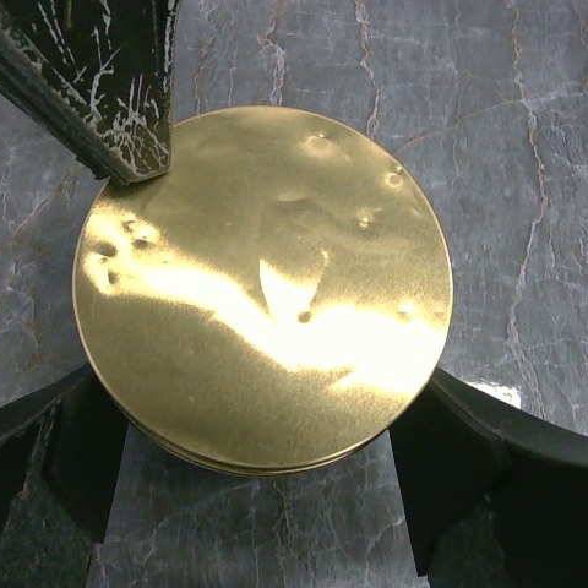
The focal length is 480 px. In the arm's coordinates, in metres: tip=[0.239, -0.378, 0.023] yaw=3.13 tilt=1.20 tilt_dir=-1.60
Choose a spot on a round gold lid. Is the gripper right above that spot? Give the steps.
Round gold lid: at (263, 293)
Spot straight below the gripper: (259, 355)
Error right in the image: about -0.001 m
Error up in the image: about 0.002 m
Image right, in the arm's axes = (cos(yaw), sin(yaw)) = (cos(3.13), sin(3.13)) = (-1.000, 0.012)
Image up, in the arm's axes = (-sin(yaw), cos(yaw)) = (-0.012, -1.000)
Move = error right * image right + error up * image up = -0.001 * (-1.000, 0.012) + 0.002 * (-0.012, -1.000) = (0.001, -0.002) m
Target = tip + move = (0.239, -0.378) + (0.001, -0.002) = (0.240, -0.380) m
Length of the move = sqrt(0.001^2 + (-0.002)^2) = 0.002 m
Lined up (within 0.02 m)? 0.002 < 0.02, so yes
